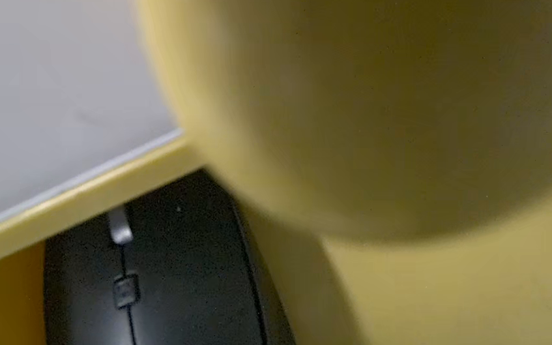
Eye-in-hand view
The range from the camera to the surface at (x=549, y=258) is 0.113 m.
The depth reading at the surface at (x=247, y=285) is 0.096 m.
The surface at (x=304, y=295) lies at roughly 0.121 m from the camera.
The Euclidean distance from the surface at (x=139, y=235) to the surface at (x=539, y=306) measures 0.100 m.
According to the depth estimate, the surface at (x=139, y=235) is 0.106 m from the camera.
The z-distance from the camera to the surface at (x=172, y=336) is 0.095 m.
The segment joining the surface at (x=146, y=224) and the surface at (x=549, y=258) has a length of 0.101 m.
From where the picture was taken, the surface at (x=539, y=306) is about 0.111 m away.
